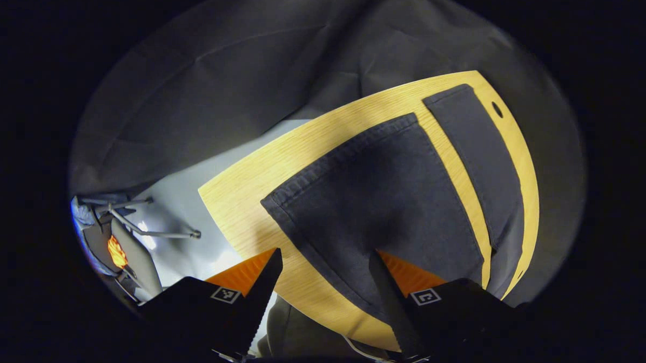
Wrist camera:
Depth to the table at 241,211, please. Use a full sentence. The depth at the table at 241,211 is 180 mm.
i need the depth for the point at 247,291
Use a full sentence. The picture puts the point at 247,291 at a depth of 75 mm.
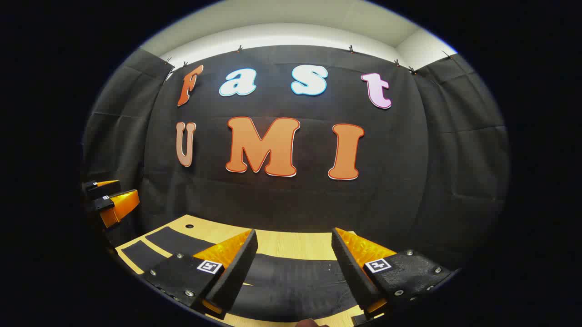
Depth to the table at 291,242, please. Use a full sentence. The depth at the table at 291,242 is 653 mm.
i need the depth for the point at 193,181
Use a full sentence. The picture puts the point at 193,181 at a depth of 747 mm.
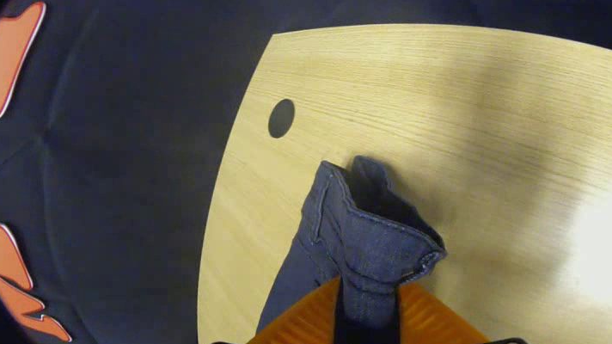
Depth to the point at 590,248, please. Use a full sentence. The depth at the point at 590,248 is 93 mm.
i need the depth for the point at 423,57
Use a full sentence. The picture puts the point at 423,57 at a depth of 214 mm.
